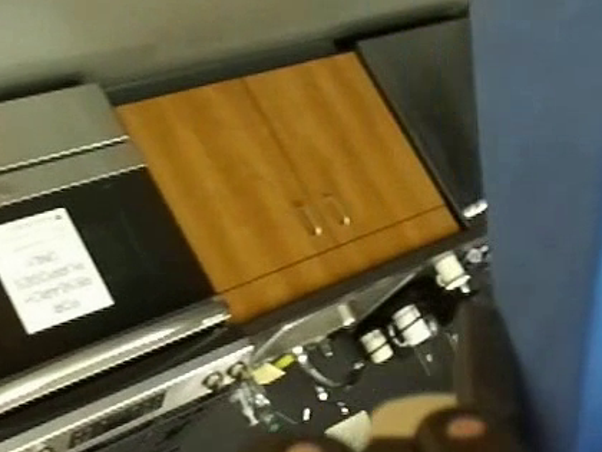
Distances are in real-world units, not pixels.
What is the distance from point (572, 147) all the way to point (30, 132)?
3004 mm

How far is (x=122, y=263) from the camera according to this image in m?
2.98

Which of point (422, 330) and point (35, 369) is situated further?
point (422, 330)

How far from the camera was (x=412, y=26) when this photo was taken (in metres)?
4.03

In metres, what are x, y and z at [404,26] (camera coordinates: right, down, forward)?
(0.401, -0.759, 4.018)

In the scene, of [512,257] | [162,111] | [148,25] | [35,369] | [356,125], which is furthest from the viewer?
[356,125]

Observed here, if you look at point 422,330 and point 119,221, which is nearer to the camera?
point 119,221

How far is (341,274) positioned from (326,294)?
10.1cm

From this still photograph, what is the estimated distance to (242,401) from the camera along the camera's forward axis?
355.8 cm

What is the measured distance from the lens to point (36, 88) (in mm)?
3005

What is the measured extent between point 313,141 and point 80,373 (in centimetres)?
121.7

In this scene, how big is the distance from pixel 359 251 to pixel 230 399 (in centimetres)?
64.4

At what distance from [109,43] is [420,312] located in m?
1.59

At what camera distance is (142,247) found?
3.04 meters

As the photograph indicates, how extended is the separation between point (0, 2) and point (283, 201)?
1.16m

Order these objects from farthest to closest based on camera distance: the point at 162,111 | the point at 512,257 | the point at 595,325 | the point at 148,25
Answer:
the point at 162,111 > the point at 148,25 > the point at 512,257 > the point at 595,325

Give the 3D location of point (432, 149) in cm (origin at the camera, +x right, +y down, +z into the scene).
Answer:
(47.9, -27.6, 380.5)

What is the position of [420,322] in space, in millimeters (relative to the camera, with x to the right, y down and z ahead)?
(454, 364, 3940)

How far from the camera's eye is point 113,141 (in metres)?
3.15

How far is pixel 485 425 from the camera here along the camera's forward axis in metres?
0.12

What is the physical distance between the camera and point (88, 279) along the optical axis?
2.92m

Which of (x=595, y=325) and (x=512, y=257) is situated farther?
(x=512, y=257)

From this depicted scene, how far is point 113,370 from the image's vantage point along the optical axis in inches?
110.94
